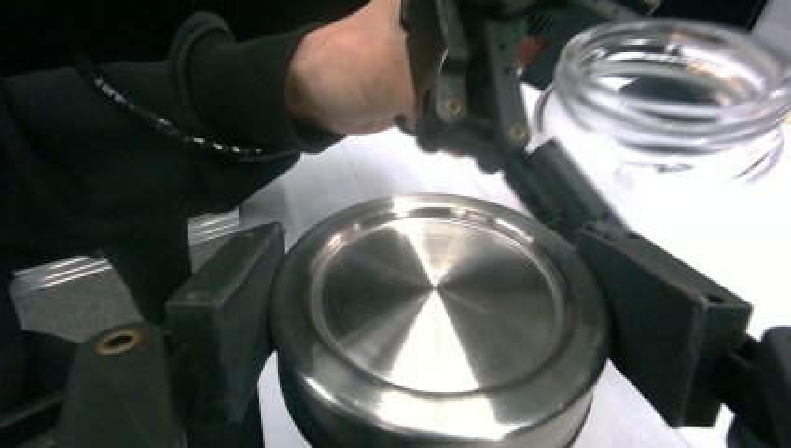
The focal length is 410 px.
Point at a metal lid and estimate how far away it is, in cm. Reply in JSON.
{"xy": [441, 331], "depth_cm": 7.5}
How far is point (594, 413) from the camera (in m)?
0.21
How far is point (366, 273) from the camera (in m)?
0.09
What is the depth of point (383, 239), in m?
0.09
